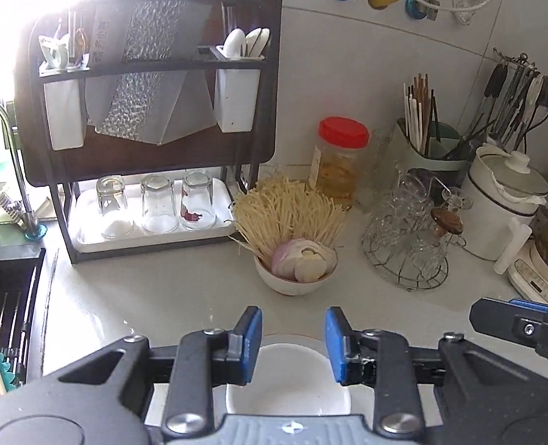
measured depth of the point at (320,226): 507 mm
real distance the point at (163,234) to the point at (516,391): 532 mm
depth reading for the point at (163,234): 543 mm
